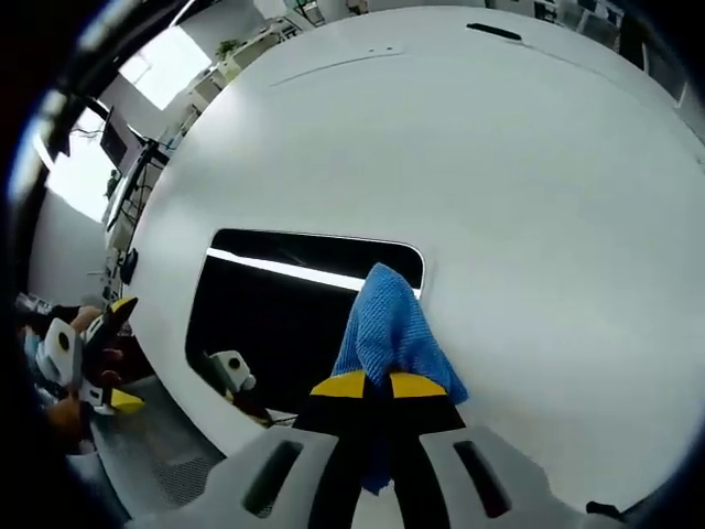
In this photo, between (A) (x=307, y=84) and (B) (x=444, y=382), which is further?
(A) (x=307, y=84)

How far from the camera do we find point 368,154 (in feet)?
0.598

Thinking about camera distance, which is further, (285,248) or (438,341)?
(285,248)

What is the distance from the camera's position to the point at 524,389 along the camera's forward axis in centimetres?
10.0

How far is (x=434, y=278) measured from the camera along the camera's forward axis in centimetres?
13.7

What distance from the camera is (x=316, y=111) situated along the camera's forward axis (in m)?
0.230

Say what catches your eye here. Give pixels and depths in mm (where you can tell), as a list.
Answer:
- cleaning cloth (386, 325): 98 mm
- mirror (275, 303)
- table (496, 165): 145 mm

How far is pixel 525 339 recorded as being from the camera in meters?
0.109

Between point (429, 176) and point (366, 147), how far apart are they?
0.217 feet

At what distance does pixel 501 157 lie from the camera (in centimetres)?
14.6

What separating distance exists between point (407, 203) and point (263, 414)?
0.638 feet

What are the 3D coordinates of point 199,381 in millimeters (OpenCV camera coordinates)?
(-173, 121, 176)

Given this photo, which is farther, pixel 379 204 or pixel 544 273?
pixel 379 204

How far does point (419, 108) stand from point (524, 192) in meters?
0.130

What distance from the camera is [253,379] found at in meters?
0.153

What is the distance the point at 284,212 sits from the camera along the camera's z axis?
191mm

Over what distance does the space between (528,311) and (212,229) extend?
307mm

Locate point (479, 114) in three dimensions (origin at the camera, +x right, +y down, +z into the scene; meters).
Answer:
(0.109, -0.144, 0.163)
